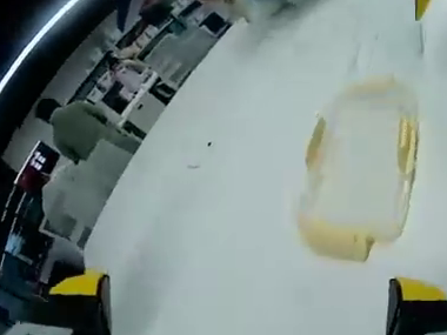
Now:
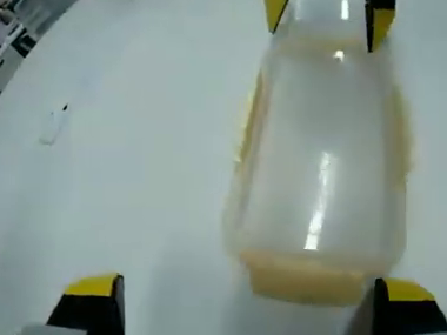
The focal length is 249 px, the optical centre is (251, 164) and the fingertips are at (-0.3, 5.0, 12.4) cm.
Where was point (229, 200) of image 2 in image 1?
[301, 195]
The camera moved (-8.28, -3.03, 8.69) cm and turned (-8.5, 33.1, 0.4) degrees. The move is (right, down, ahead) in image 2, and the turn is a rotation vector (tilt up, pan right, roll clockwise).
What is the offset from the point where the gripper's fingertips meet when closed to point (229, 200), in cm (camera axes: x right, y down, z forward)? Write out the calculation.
Match in image 1: (301, 195)
Lens distortion: small
Corrected for the turn = (301, 195) rotated by (8.5, -33.1, -0.4) degrees = (152, 158)
Parallax in x = 152 - 229 = -77 px
Pixels from centre = 152 - 251 = -99 px
Depth = (focal length * move right - pixels from centre * move ahead) / parallax = (249 * (-8.28) - (-99) * 8.69) / (-77) = (-2061.72 - (-860.31)) / (-77) = -1201.41 / (-77) = 15.6 cm
Right of the camera = (x - centre x) * depth / focal length = (229 - 251) * 15.6 / 249 = -1.4 cm
Down from the camera = (y - centre y) * depth / focal length = (200 - 164) * 15.6 / 249 = 2.3 cm
Offset = (right, down, depth) - fingertips = (-1.4, 2.3, 15.6) - (-0.3, 5.0, 12.4) = (-1.1, -2.7, 3.2) cm
Is that point where the fingertips would close? no
